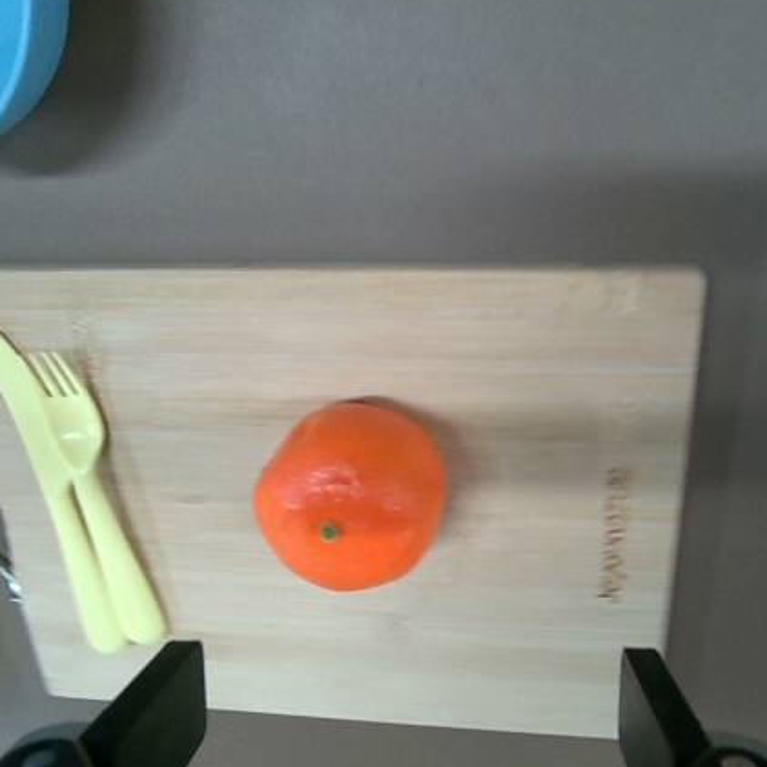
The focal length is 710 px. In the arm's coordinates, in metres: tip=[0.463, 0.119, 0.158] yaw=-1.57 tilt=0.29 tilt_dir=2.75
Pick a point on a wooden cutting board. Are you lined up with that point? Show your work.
Wooden cutting board: at (547, 376)
Spot straight below the gripper: (471, 441)
Error right in the picture ~ 0.032 m
Error up in the picture ~ 0.030 m
Picture right, in the arm's axes = (cos(yaw), sin(yaw)) = (cos(-1.57), sin(-1.57)) = (0.001, -1.000)
Picture up, in the arm's axes = (-sin(yaw), cos(yaw)) = (1.000, 0.001)
Move = error right * picture right + error up * picture up = 0.032 * (0.001, -1.000) + 0.030 * (1.000, 0.001) = (0.030, -0.032) m
Goal = tip + move = (0.463, 0.119) + (0.030, -0.032) = (0.493, 0.087) m
Distance to move = sqrt(0.030**2 + (-0.032)**2) = 0.044 m
Lined up (within 0.02 m)? 0.044 >= 0.02, so no
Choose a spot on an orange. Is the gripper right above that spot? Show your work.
Orange: at (348, 498)
Spot straight below the gripper: (471, 441)
Error right in the picture ~ -0.040 m
Error up in the picture ~ -0.001 m
Picture right, in the arm's axes = (cos(yaw), sin(yaw)) = (cos(-1.57), sin(-1.57)) = (0.001, -1.000)
Picture up, in the arm's axes = (-sin(yaw), cos(yaw)) = (1.000, 0.001)
Move = error right * picture right + error up * picture up = -0.040 * (0.001, -1.000) + (-0.001) * (1.000, 0.001) = (-0.001, 0.040) m
Goal = tip + move = (0.463, 0.119) + (-0.001, 0.040) = (0.462, 0.159) m
Distance to move = sqrt((-0.001)**2 + 0.040**2) = 0.040 m
Lined up (within 0.02 m)? 0.040 >= 0.02, so no
